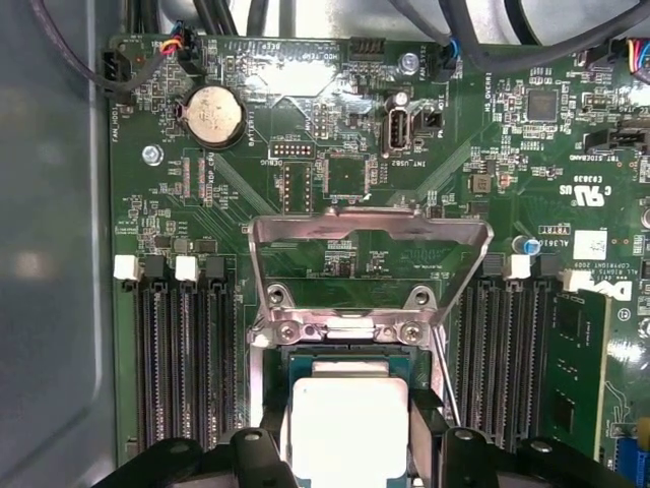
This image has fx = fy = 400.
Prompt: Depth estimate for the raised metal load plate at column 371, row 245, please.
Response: 15.6 cm

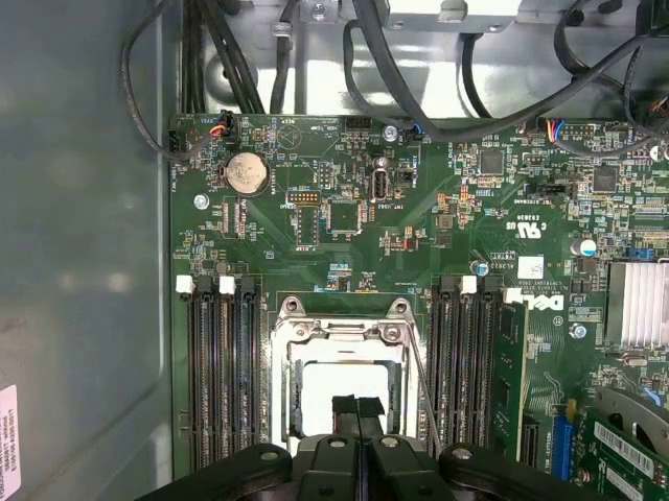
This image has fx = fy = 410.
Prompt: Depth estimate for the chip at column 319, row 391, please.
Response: 21.1 cm

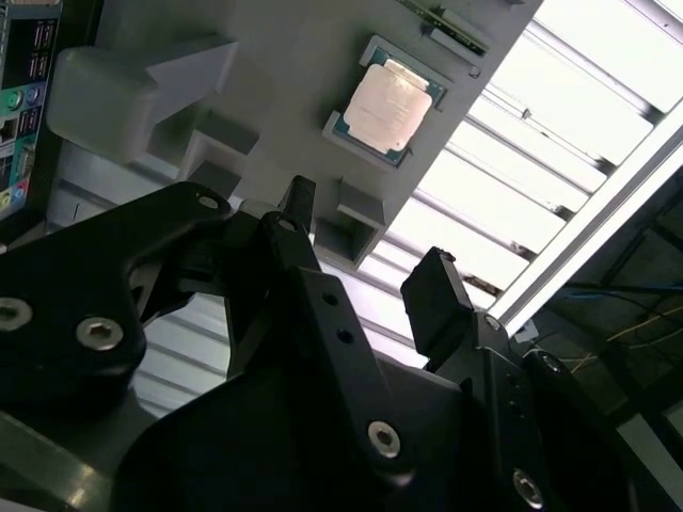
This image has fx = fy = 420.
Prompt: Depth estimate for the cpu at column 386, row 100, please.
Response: 24.6 cm

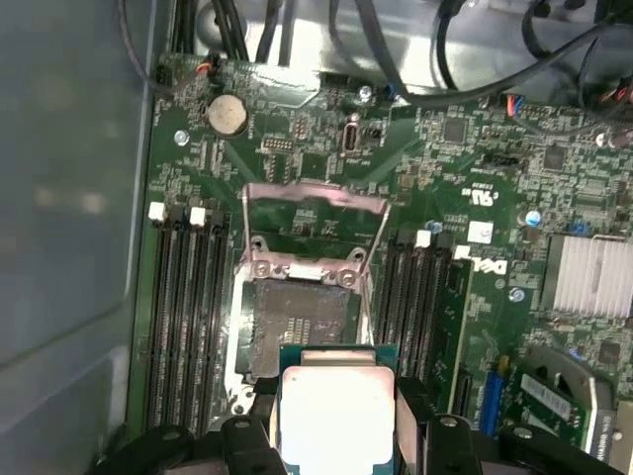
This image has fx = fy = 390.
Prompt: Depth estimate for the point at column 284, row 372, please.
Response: 14.3 cm

